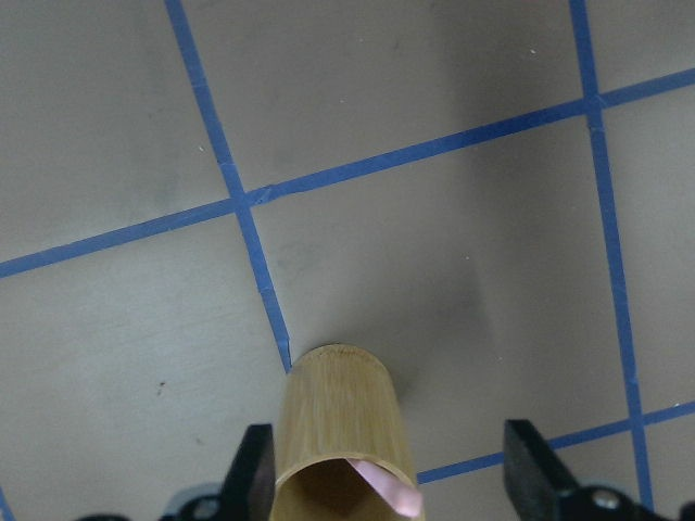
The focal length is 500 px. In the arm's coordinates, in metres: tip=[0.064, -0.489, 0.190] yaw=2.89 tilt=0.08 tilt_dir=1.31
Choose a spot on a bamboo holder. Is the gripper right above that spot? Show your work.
Bamboo holder: at (342, 418)
Going straight down, the gripper lands at: (368, 295)
Error right in the picture ≈ -0.017 m
Error up in the picture ≈ -0.043 m
Picture right, in the arm's axes = (cos(yaw), sin(yaw)) = (cos(2.89), sin(2.89)) = (-0.969, 0.249)
Picture up, in the arm's axes = (-sin(yaw), cos(yaw)) = (-0.249, -0.969)
Move = error right × picture right + error up × picture up = -0.017 × (-0.969, 0.249) + (-0.043) × (-0.249, -0.969) = (0.027, 0.037) m
Target = tip + move = (0.064, -0.489) + (0.027, 0.037) = (0.091, -0.452) m
Distance to move = √(0.027² + 0.037²) = 0.046 m
Lined up (within 0.02 m)? 0.046 ≥ 0.02, so no
